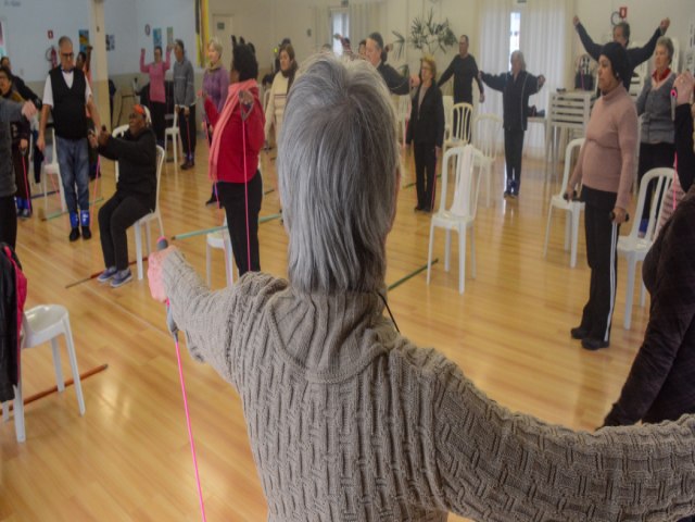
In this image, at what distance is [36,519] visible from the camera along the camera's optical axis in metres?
2.41

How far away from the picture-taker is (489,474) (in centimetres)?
75

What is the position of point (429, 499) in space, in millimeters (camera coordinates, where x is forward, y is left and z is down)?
(815, -105, 307)

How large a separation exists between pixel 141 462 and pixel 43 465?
42 centimetres

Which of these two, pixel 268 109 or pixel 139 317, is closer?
pixel 139 317

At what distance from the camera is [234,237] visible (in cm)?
411

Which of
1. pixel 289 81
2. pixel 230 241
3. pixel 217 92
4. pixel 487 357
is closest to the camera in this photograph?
pixel 487 357

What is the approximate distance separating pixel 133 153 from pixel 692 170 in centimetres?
349

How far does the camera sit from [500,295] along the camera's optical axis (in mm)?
4438

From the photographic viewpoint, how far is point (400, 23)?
35.1 feet

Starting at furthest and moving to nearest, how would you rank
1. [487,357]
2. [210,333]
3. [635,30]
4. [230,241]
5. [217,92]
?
[635,30] > [217,92] > [230,241] > [487,357] > [210,333]

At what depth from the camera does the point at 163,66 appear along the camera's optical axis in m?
9.62

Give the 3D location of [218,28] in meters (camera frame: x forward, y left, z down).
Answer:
(11.50, 2.33, -4.21)

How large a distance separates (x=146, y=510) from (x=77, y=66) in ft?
14.7

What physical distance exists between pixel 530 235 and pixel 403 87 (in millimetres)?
3351

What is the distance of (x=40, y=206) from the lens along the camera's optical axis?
22.6ft

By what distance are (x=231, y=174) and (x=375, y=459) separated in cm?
324

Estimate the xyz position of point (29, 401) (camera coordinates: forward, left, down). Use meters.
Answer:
(3.18, 1.59, 0.71)

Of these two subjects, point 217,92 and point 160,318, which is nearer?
point 160,318

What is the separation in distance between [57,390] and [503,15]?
8.58 metres

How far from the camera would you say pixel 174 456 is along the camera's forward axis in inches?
108

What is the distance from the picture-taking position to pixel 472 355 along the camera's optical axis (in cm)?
360
